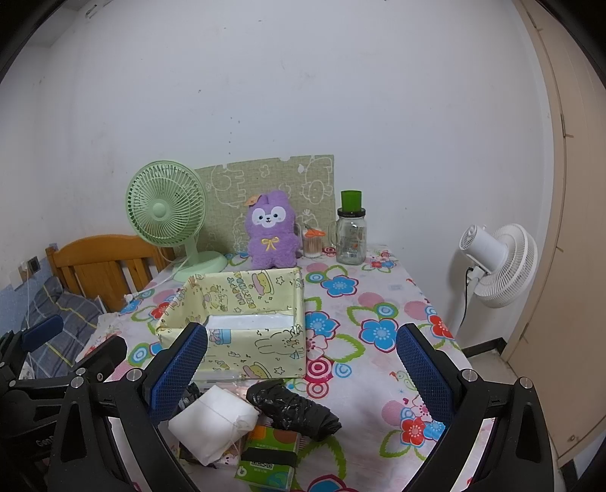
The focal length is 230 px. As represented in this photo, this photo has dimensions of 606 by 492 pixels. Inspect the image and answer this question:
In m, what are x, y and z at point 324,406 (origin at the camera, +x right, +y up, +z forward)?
(0.026, -0.166, 0.224)

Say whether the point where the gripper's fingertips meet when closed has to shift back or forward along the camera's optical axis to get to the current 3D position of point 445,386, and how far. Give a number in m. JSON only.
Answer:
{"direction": "back", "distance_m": 0.069}

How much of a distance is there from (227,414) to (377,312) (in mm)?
316

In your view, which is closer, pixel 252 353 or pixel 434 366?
pixel 434 366

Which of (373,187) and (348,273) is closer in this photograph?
(348,273)

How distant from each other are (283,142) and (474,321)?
1.13m

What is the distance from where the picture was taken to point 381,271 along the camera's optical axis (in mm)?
552

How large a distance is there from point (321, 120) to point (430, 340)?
603 millimetres

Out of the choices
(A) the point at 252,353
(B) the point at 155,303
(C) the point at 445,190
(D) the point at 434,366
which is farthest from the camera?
(C) the point at 445,190

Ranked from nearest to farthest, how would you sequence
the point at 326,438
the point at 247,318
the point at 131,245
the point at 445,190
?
1. the point at 326,438
2. the point at 247,318
3. the point at 445,190
4. the point at 131,245

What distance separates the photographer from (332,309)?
17.03 inches

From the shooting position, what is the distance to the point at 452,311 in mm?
834

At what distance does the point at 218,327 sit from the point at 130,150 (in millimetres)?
702

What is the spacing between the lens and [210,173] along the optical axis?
2.095 ft

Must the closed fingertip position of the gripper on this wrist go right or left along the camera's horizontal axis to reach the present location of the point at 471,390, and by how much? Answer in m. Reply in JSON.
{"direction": "right", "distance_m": 0.056}

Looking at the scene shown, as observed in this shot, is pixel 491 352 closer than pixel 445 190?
No

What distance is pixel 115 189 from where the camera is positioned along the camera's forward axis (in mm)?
636

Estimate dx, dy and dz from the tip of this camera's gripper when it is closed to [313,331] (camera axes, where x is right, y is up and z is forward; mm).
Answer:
(19, -86, 253)

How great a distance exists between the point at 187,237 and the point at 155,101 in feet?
1.66

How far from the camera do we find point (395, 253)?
73.3cm

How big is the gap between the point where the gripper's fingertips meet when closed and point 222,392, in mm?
182

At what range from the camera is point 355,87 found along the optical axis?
0.53m

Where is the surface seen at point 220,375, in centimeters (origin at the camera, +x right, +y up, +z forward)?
(-10.9, -15.7, 27.5)

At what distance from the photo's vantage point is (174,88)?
510 millimetres

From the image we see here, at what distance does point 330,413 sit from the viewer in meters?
0.22

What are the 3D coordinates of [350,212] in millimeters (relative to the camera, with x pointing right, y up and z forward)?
(119, 112, 548)

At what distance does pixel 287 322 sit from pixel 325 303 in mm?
95
